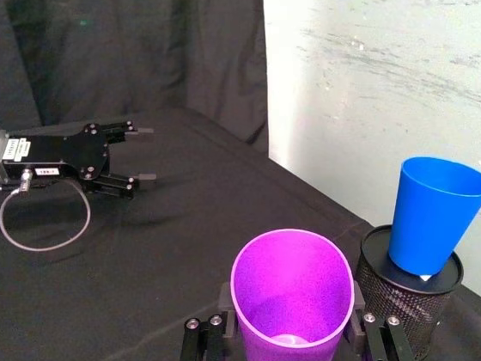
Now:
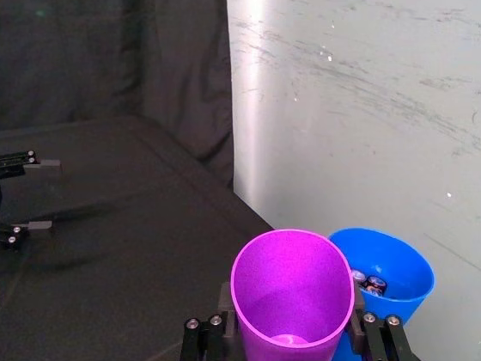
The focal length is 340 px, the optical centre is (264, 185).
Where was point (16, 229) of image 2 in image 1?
[131, 179]
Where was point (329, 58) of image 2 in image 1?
[360, 47]
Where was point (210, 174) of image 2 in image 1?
[259, 153]
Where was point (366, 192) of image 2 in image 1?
[399, 168]
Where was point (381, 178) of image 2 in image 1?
[414, 154]
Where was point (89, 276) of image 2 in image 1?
[175, 230]
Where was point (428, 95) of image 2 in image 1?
[458, 73]
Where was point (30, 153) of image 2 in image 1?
[128, 123]
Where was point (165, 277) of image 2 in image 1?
[238, 230]
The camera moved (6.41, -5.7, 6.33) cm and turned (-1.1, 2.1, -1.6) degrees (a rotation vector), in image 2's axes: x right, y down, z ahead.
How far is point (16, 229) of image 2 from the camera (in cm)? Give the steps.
Match in image 1: (131, 179)
Lens distortion: small
With the camera's turn undone = (131, 179) rotated by (1.1, -2.1, 1.6) degrees = (117, 168)
Shift in x = 117 - 16 = 101 px
Pixels from centre = 117 - 264 = -147 px
Depth = (focal length · move right - pixels from centre · move ahead) / shift = (340 · 6.41 - (-147) · 6.33) / 101 = (2179.4 - (-930.51)) / 101 = 3109.91 / 101 = 30.8 cm
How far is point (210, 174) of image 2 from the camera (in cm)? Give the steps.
Match in image 1: (259, 153)
Lens distortion: small
With the camera's turn undone = (259, 153) rotated by (1.1, -2.1, 1.6) degrees = (247, 146)
Shift in x = 247 - 210 = 37 px
Pixels from centre = 247 - 264 = -17 px
Depth = (focal length · move right - pixels from centre · move ahead) / shift = (340 · 6.41 - (-17) · 6.33) / 37 = (2179.4 - (-107.61)) / 37 = 2287.01 / 37 = 61.8 cm
